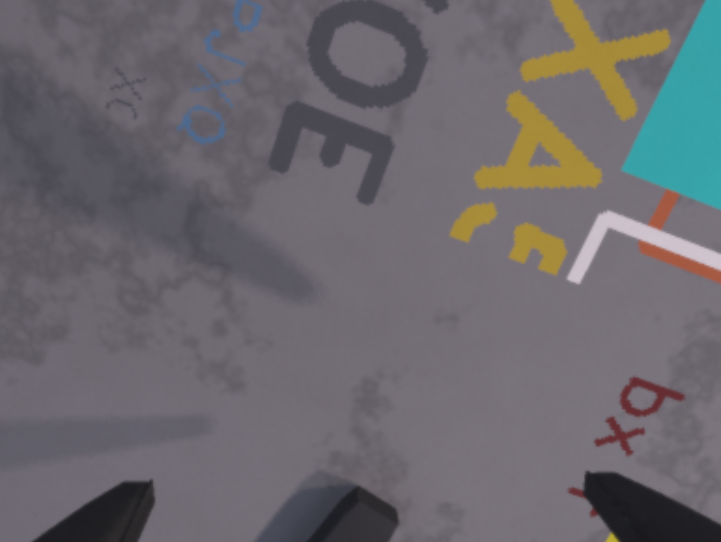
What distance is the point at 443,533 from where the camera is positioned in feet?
0.587

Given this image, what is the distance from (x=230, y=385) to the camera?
16.6 cm

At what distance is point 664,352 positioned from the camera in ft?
0.553

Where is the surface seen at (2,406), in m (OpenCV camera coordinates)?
(-0.098, 0.037, 0.165)

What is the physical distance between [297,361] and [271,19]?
82 mm

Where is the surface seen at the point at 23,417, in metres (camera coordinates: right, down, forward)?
(-0.092, 0.040, 0.166)

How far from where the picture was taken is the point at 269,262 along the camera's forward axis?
159 millimetres

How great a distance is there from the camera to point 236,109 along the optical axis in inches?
5.91

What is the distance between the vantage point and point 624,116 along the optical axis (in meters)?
0.154

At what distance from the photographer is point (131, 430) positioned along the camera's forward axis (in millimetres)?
168

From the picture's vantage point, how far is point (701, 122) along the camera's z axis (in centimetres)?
15.5

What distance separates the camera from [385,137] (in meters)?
0.153

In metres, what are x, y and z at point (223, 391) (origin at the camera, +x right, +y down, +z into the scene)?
(-0.037, 0.033, 0.166)
